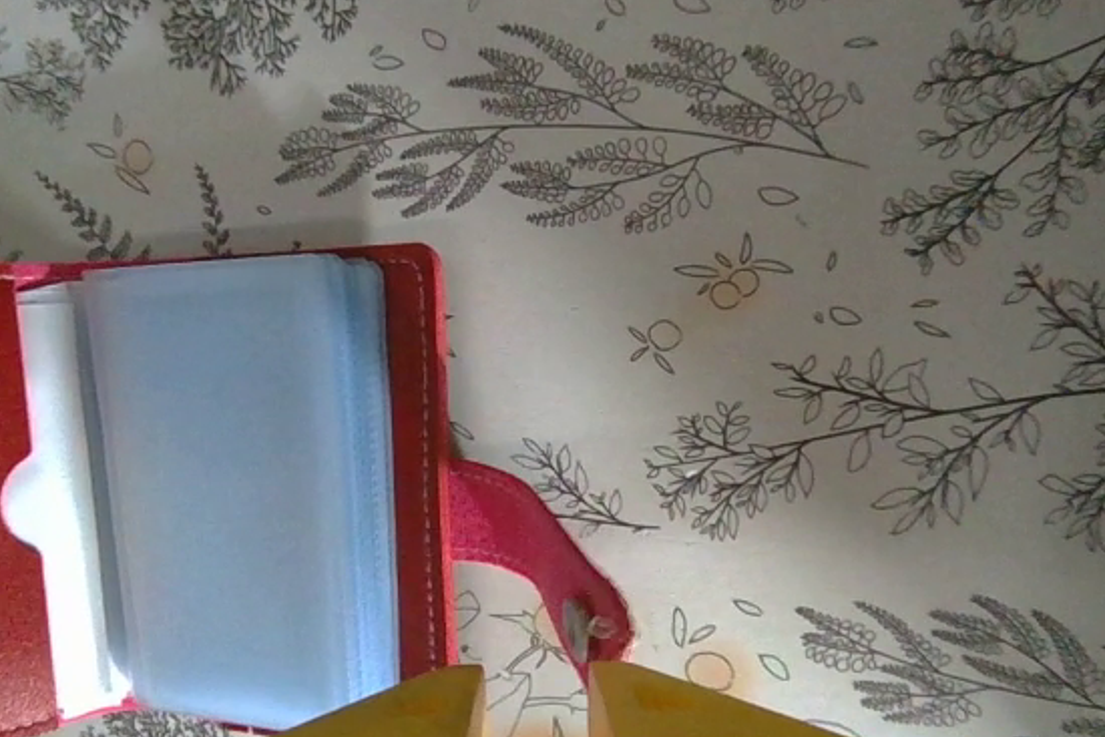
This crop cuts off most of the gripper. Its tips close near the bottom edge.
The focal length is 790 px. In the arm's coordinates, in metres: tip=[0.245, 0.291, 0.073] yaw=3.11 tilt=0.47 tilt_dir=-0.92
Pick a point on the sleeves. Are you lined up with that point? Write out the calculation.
Sleeves: at (232, 488)
Where the gripper would land: (629, 565)
Gap right in the image ≈ -0.076 m
Gap up in the image ≈ 0.015 m
Image right, in the arm's axes = (cos(yaw), sin(yaw)) = (cos(3.11), sin(3.11)) = (-1.000, 0.032)
Image up, in the arm's axes = (-sin(yaw), cos(yaw)) = (-0.032, -1.000)
Move = gap right × image right + gap up × image up = -0.076 × (-1.000, 0.032) + 0.015 × (-0.032, -1.000) = (0.076, -0.017) m
Target = tip + move = (0.245, 0.291) + (0.076, -0.017) = (0.321, 0.274) m
Length of the move = √(0.076² + (-0.017)²) = 0.078 m
Lined up (within 0.02 m)? 0.078 ≥ 0.02, so no
